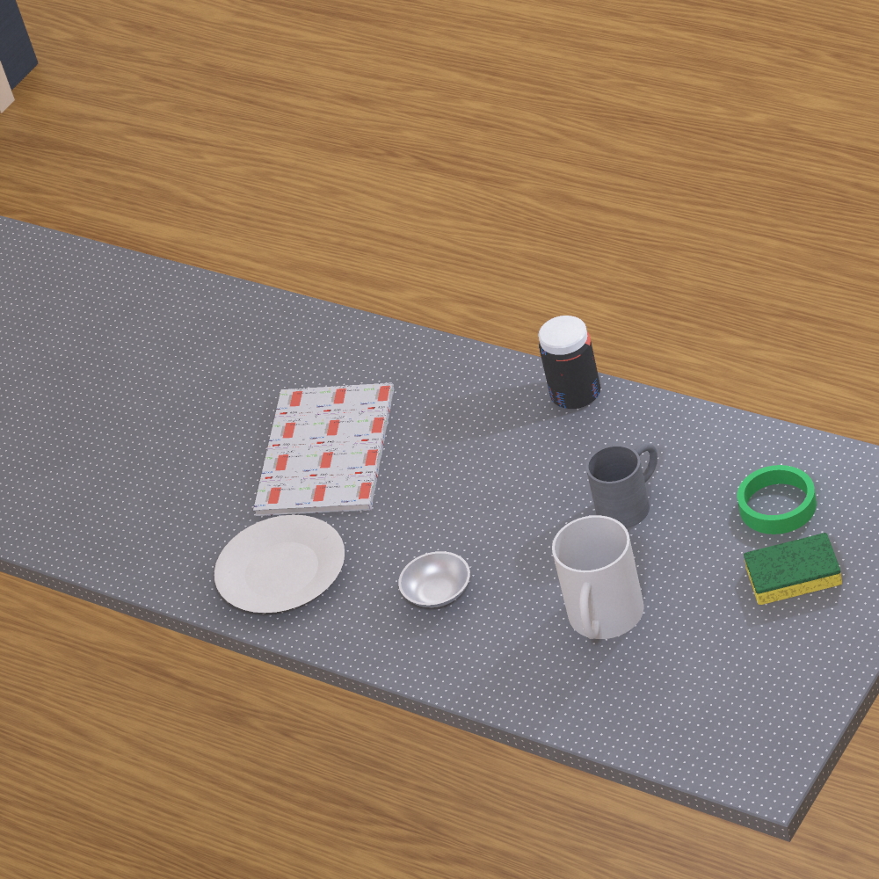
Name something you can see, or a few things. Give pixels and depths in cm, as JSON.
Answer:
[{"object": "mug", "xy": [598, 577], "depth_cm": 322.7}, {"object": "jar", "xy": [569, 362], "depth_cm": 353.0}]

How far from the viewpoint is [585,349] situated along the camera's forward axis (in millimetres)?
3533

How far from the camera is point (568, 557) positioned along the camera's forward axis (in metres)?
3.31

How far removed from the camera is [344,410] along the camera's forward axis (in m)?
3.66

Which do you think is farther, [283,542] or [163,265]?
[163,265]

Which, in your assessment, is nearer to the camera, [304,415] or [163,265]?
[304,415]

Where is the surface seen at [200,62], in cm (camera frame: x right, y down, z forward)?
(-47.4, -74.7, 560.6)

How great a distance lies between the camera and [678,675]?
323.7cm

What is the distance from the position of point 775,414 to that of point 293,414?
1.16 metres

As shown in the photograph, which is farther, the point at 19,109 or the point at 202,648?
the point at 19,109

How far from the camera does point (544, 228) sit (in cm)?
502.6

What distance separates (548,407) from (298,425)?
326 mm

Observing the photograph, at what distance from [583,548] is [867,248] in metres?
1.67

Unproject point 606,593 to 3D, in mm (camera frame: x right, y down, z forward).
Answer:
(191, 177, 3248)

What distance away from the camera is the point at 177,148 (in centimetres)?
541.2

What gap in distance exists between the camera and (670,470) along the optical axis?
347.8 centimetres

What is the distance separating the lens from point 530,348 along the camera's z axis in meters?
4.80

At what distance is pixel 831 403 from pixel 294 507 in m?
1.31
